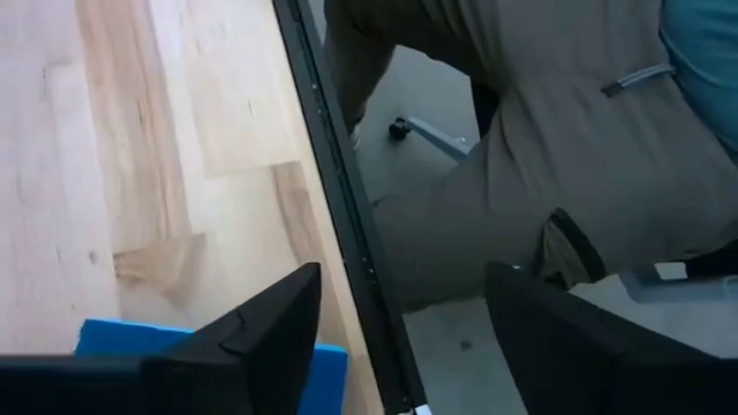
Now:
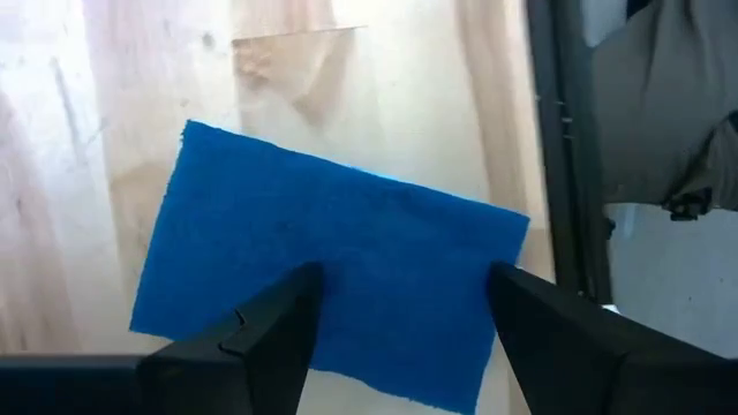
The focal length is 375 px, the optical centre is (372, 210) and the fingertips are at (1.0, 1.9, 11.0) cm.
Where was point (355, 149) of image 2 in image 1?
[211, 318]
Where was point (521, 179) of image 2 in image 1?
[341, 323]
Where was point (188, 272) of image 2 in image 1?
out of view
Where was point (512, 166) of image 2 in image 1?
[333, 314]
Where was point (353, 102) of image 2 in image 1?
[208, 284]
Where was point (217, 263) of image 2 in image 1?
out of view
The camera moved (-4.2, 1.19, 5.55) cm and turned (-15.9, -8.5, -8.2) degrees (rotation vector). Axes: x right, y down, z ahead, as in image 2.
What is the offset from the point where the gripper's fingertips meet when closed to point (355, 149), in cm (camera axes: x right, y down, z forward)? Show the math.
In image 1: (211, 318)
Lens distortion: small
With the camera's turn undone = (211, 318) rotated by (15.9, 8.5, 8.2) degrees = (272, 191)
Disparity in x = 272 - 355 = -83 px
Pixels from centre = 272 - 372 = -100 px
Depth = (focal length · move right - pixels from centre · move ahead) / disparity = (375 · (-4.2) - (-100) · 5.55) / (-83) = (-1575 - (-555)) / (-83) = -1020 / (-83) = 12.3 cm
Right of the camera = (x - centre x) · depth / focal length = (355 - 372) · 12.3 / 375 = -0.6 cm
Down from the camera = (y - centre y) · depth / focal length = (149 - 210) · 12.3 / 375 = -2.0 cm
Offset = (right, down, depth) - fingertips = (-0.6, -2.0, 12.3) - (1.0, 1.9, 11.0) = (-1.6, -3.9, 1.3) cm
Between the fingers? no
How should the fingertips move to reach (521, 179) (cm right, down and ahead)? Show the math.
In image 1: (341, 323)
Lens distortion: small
With the camera's turn undone = (341, 323) rotated by (15.9, 8.5, 8.2) degrees = (389, 214)
Disparity in x = 389 - 521 = -132 px
Pixels from centre = 389 - 372 = 17 px
Depth = (focal length · move right - pixels from centre · move ahead) / disparity = (375 · (-4.2) - 17 · 5.55) / (-132) = (-1575 - 94.35) / (-132) = -1669.35 / (-132) = 12.6 cm
Right of the camera = (x - centre x) · depth / focal length = (521 - 372) · 12.6 / 375 = 5.0 cm
Down from the camera = (y - centre y) · depth / focal length = (179 - 210) · 12.6 / 375 = -1.0 cm
Offset = (right, down, depth) - fingertips = (5.0, -1.0, 12.6) - (1.0, 1.9, 11.0) = (4.0, -2.9, 1.6) cm
Between the fingers? no
